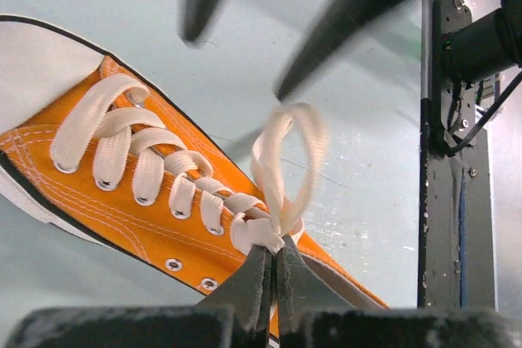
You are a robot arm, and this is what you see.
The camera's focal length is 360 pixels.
the white toe cap located at (20, 63) from gripper fingertips: 5.0 inches
TCP to the shoe located at (83, 145) along tool axis: 1.0 inches
required lateral move for the shoe located at (83, 145): left
